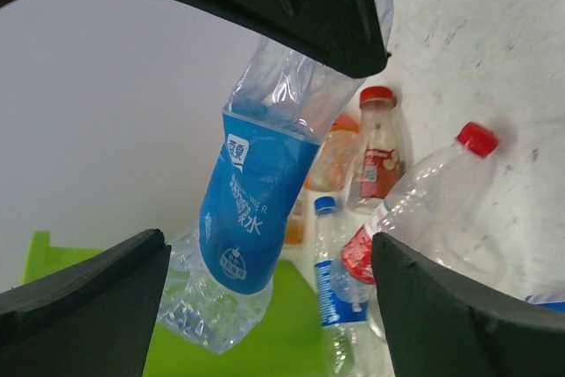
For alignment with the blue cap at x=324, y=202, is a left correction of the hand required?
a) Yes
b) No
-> b) No
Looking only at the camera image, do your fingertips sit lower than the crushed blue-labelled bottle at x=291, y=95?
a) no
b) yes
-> b) yes
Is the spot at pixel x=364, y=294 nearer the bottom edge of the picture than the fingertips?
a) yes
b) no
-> a) yes
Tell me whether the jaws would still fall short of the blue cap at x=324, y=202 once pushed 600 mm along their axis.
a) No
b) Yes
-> a) No
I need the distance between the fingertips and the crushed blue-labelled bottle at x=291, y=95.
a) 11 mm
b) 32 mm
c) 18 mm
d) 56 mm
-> d) 56 mm
